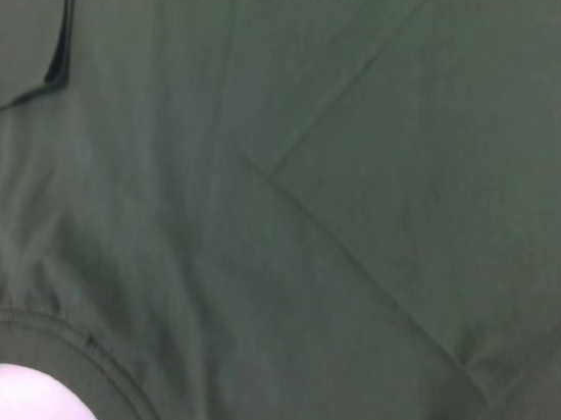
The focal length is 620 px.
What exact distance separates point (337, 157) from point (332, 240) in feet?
0.10

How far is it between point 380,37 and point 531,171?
0.07 metres

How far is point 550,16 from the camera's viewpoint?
0.20 meters

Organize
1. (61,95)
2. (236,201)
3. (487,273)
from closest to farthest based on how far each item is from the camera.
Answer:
(487,273) → (236,201) → (61,95)

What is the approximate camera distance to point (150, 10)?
297 millimetres

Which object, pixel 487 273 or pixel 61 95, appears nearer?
pixel 487 273

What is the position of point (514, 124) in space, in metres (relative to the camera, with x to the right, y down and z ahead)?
(0.076, -0.028, 0.201)

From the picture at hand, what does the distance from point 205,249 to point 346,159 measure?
73 millimetres

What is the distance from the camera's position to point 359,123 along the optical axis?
0.756 ft

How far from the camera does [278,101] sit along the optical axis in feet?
0.82

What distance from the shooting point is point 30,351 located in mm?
307

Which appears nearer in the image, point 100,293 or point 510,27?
point 510,27

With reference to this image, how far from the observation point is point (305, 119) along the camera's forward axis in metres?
0.24

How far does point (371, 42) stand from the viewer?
0.23 metres

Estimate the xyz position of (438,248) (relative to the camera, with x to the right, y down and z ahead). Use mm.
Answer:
(53, 13, 210)

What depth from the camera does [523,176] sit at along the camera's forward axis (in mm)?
198

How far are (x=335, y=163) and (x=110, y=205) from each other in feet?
0.39

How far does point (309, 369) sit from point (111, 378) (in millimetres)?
100

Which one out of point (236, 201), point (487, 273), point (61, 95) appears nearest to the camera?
point (487, 273)

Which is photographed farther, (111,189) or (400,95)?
(111,189)

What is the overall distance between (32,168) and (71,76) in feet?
0.17

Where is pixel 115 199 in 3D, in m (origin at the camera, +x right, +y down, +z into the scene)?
(-0.077, -0.005, 0.292)

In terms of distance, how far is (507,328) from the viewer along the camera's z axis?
19.5 centimetres
